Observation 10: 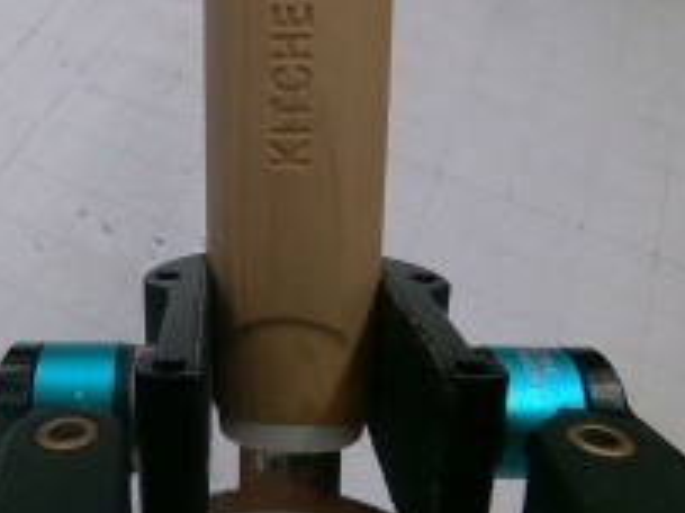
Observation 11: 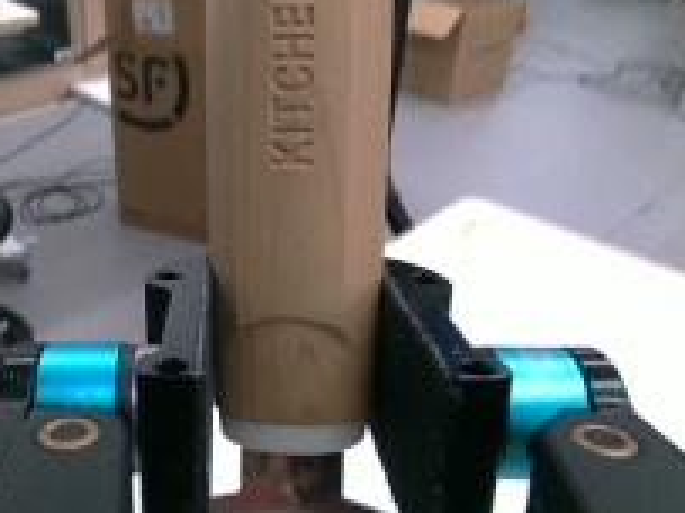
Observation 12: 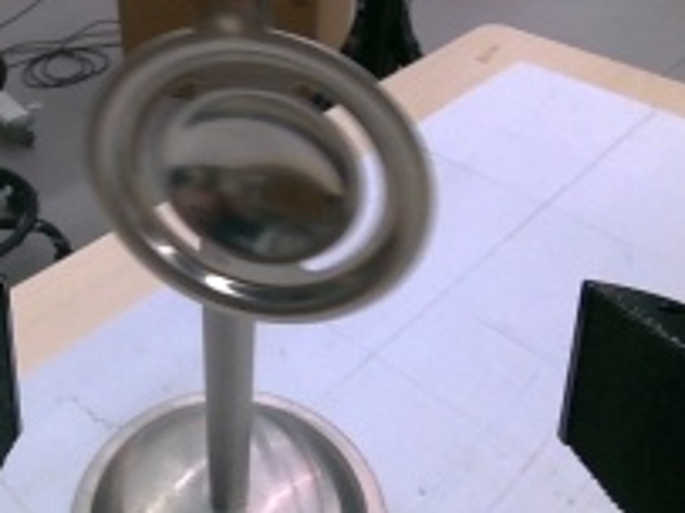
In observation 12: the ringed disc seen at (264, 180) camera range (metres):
0.215
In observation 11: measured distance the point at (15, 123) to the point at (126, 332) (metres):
1.423
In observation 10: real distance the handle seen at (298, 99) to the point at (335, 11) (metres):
0.011
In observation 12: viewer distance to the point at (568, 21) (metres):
2.556
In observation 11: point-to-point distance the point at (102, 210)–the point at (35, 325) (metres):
0.589
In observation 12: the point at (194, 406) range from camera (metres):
0.378
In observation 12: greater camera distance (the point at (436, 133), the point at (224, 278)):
point at (436, 133)
